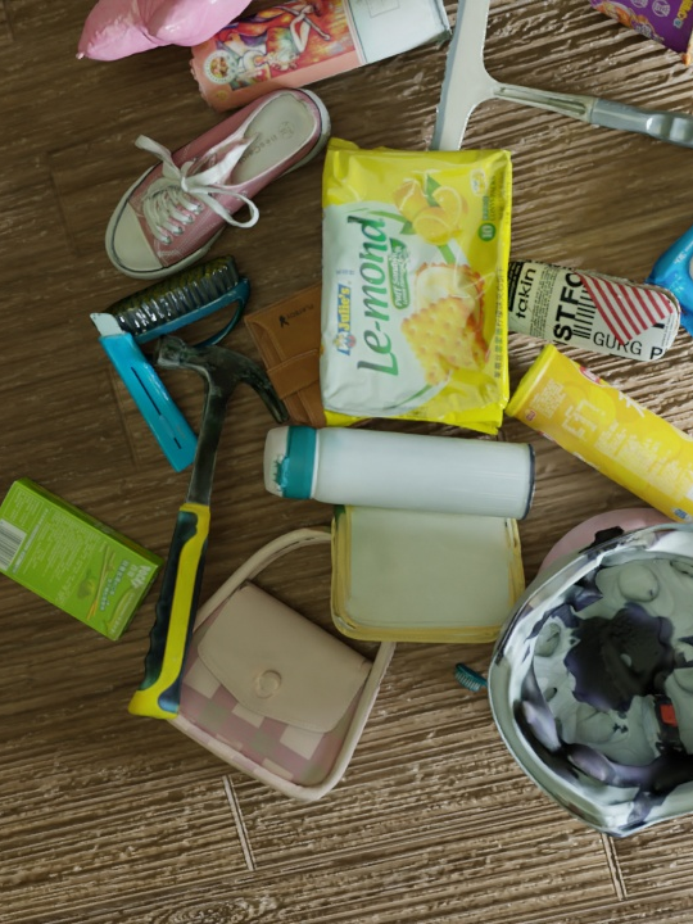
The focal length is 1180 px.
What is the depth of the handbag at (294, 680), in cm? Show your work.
Edge pixels: (328, 531), (228, 764)
Physical span across the view ≈ 22.9 cm
Span in the image = √((328 - 228)² + (764 - 531)²) = 254 px
Depth = focal length · physical span / span in the image = 1180 · 22.9 / 254 = 106.4 cm
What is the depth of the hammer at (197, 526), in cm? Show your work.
Edge pixels: (195, 345), (168, 720)
Physical span across the view ≈ 32.5 cm
Span in the image = √((195 - 168)² + (720 - 345)²) = 376 px
Depth = focal length · physical span / span in the image = 1180 · 32.5 / 376 = 102.0 cm
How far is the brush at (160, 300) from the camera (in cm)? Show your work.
Edge pixels: (92, 318), (233, 257)
Physical span across the view ≈ 13.6 cm
Span in the image = √((233 - 92)² + (318 - 257)²) = 154 px
Depth = focal length · physical span / span in the image = 1180 · 13.6 / 154 = 104.2 cm
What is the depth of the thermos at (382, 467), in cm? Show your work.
Edge pixels: (264, 459), (534, 483)
Physical span across the view ≈ 22.9 cm
Span in the image = √((534 - 264)² + (483 - 459)²) = 271 px
Depth = focal length · physical span / span in the image = 1180 · 22.9 / 271 = 99.7 cm
